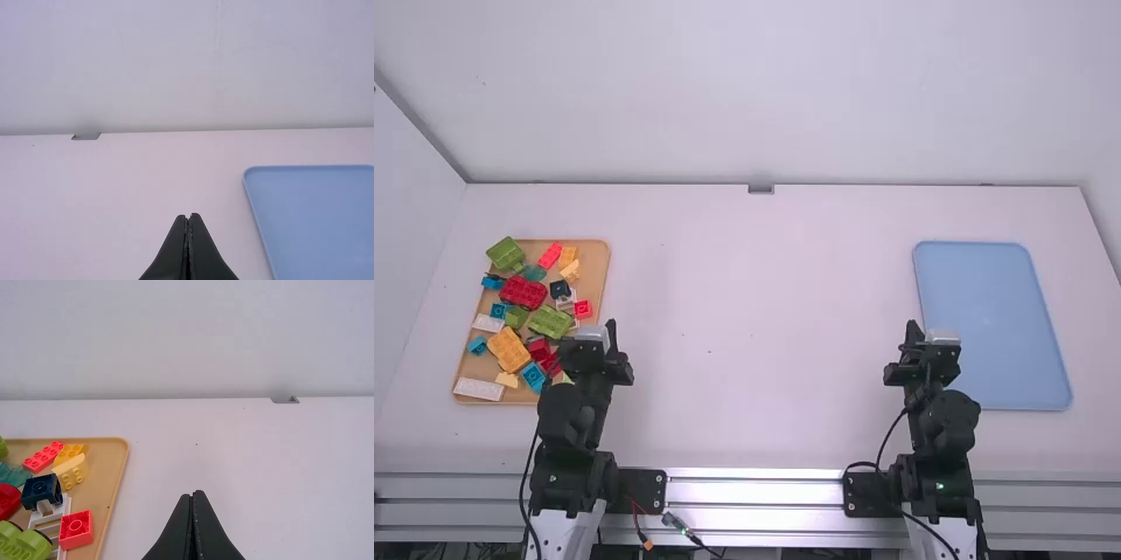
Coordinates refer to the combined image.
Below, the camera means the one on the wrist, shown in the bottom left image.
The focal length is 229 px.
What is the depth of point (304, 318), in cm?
49.8
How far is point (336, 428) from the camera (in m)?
0.460
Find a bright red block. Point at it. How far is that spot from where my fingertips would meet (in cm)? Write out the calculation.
Where the fingertips would meet: pixel (193, 504), depth ≈ 9.5 cm
Bright red block: pixel (76, 530), depth ≈ 25.0 cm
Forward = object depth − fingertip depth = 25.0 − 9.5 = 15.5 cm
Right of the fingertips ≈ -12.8 cm
Down from the fingertips ≈ 8.6 cm
Distance = √(forward² + right² + down²) = √(15.5² + (-12.8)² + 8.6²) = 21.9 cm
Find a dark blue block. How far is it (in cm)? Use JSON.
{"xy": [43, 491], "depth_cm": 26.0}
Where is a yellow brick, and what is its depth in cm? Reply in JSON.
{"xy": [78, 450], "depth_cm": 36.8}
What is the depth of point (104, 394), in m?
0.576
